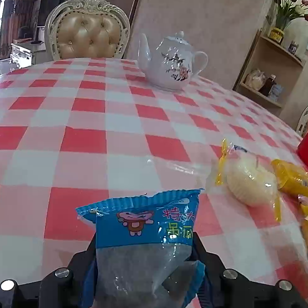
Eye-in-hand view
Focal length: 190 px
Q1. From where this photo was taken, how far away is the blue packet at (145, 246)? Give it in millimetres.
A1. 87 mm

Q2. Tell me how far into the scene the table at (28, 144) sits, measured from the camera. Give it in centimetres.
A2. 19.7 cm

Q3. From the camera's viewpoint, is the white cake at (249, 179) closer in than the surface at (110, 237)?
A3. no

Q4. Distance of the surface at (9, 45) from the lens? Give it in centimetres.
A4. 295.3 cm

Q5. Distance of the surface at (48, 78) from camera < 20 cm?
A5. no

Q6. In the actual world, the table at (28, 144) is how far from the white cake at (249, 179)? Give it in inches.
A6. 10.3 in

